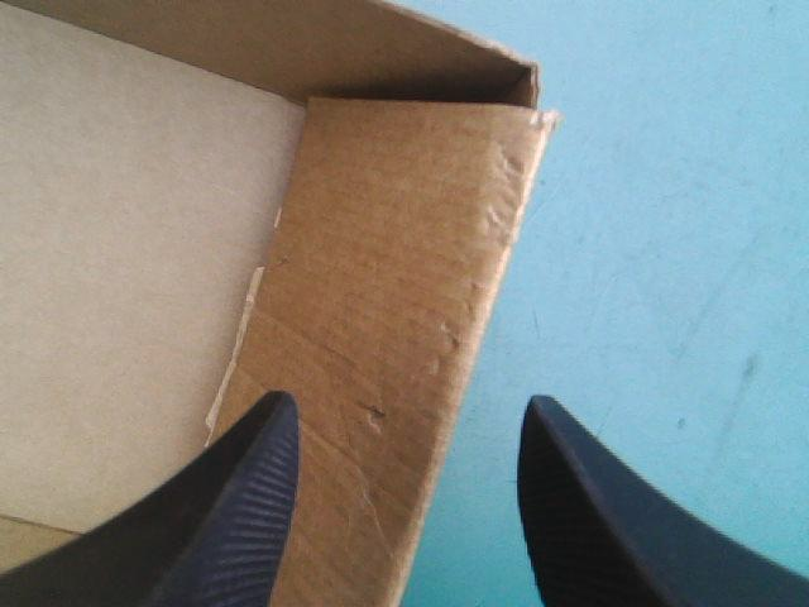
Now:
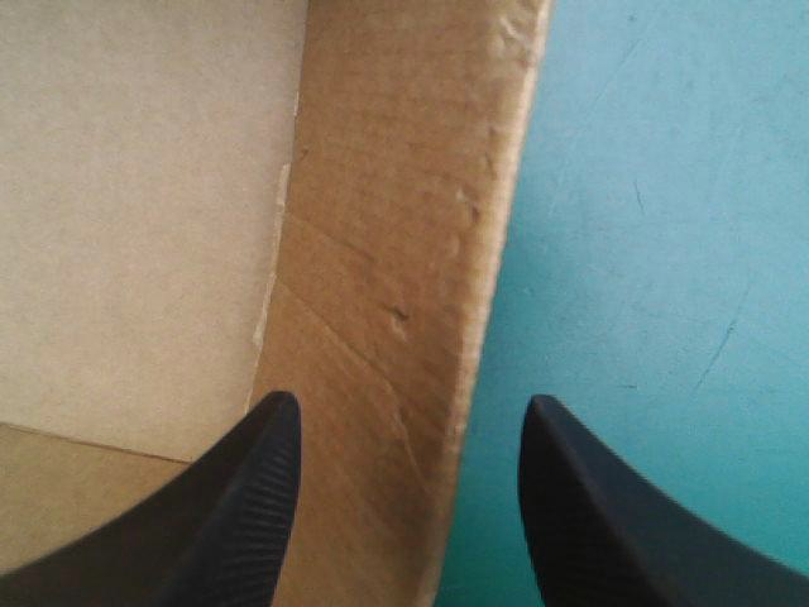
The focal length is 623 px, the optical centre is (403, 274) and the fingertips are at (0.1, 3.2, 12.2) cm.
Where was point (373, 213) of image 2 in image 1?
[357, 326]
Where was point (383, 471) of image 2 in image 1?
[349, 540]
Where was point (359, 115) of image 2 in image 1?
[349, 245]
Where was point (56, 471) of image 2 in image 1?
out of view
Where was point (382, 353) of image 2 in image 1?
[355, 443]
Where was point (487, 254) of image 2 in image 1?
[461, 375]
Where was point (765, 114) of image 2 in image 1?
[632, 269]
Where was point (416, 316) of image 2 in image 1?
[393, 415]
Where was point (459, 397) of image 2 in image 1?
[428, 482]
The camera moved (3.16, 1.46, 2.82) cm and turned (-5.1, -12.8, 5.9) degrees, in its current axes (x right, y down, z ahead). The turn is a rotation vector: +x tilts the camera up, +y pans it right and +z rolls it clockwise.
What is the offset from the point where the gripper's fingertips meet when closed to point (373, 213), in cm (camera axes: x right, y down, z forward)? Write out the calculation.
Match in image 1: (357, 326)
Lens distortion: small
Corrected for the turn = (357, 326) rotated by (5.1, 12.8, -5.9) degrees = (500, 268)
Shift in x = 500 − 373 = 127 px
Pixels from centre = 500 − 403 = 97 px
Depth = (focal length × move right − pixels from centre × move ahead) / shift = (623 × 3.16 − 97 × 2.82) / 127 = (1968.68 − 273.54) / 127 = 1695.14 / 127 = 13.3 cm
Right of the camera = (x − centre x) × depth / focal length = (373 − 403) × 13.3 / 623 = -0.6 cm
Down from the camera = (y − centre y) × depth / focal length = (213 − 274) × 13.3 / 623 = -1.3 cm
From the fingertips = (right, down, depth) − fingertips = (-0.6, -1.3, 13.3) − (0.1, 3.2, 12.2) = (-0.7, -4.5, 1.1) cm
Would closing now pinch that exact spot? no
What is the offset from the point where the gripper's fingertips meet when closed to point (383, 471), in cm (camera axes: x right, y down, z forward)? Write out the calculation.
Match in image 1: (349, 540)
Lens distortion: small
Corrected for the turn = (349, 540) rotated by (5.1, 12.8, -5.9) degrees = (513, 476)
Shift in x = 513 − 383 = 130 px
Pixels from centre = 513 − 403 = 110 px
Depth = (focal length × move right − pixels from centre × move ahead) / shift = (623 × 3.16 − 110 × 2.82) / 130 = (1968.68 − 310.2) / 130 = 1658.48 / 130 = 12.8 cm
Right of the camera = (x − centre x) × depth / focal length = (383 − 403) × 12.8 / 623 = -0.4 cm
Down from the camera = (y − centre y) × depth / focal length = (471 − 274) × 12.8 / 623 = 4.0 cm
From the fingertips = (right, down, depth) − fingertips = (-0.4, 4.0, 12.8) − (0.1, 3.2, 12.2) = (-0.5, 0.8, 0.6) cm
Would closing now pinch that exact spot? yes
